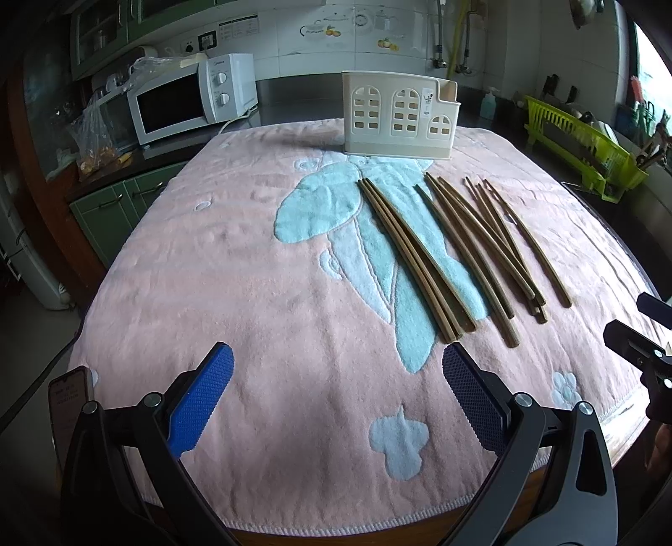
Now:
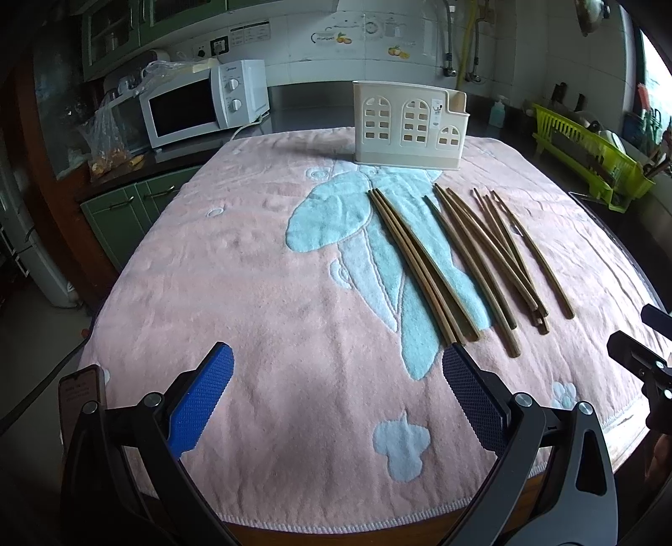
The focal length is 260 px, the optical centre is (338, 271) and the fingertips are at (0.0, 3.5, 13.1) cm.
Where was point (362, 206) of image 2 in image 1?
[352, 196]
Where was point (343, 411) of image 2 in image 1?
[338, 407]
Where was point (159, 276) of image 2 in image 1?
[146, 272]
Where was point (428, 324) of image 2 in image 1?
[423, 314]
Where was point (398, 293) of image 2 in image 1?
[390, 283]
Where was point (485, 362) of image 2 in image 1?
[484, 353]
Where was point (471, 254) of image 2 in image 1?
[465, 242]
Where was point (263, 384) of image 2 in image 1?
[253, 381]
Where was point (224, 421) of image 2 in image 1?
[214, 420]
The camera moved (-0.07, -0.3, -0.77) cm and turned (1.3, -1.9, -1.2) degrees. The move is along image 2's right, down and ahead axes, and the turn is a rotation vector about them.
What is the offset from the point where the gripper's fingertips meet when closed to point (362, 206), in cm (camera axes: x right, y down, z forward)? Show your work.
Match in image 1: (352, 196)
Lens distortion: small
With the camera's turn undone = (352, 196) rotated by (-1.3, 1.9, 1.2) degrees = (362, 203)
Parallax in y = 203 - 206 = -3 px, too small to triangulate
Depth by eye ≈ 31.5 cm
Right of the camera ≈ 3.0 cm
Down from the camera ≈ -8.1 cm
Offset = (right, down, depth) - fingertips = (3.0, -8.1, 31.5) - (0.0, 3.5, 13.1) = (3.0, -11.6, 18.4) cm
Between the fingers? no
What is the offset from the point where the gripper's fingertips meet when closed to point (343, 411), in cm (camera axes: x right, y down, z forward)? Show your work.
Match in image 1: (338, 407)
Lens distortion: too large to triangulate
Depth by eye ≈ 15.0 cm
Right of the camera ≈ 0.3 cm
Down from the camera ≈ 9.0 cm
Offset = (right, down, depth) - fingertips = (0.3, 9.0, 15.0) - (0.0, 3.5, 13.1) = (0.3, 5.5, 1.9) cm
Between the fingers? no
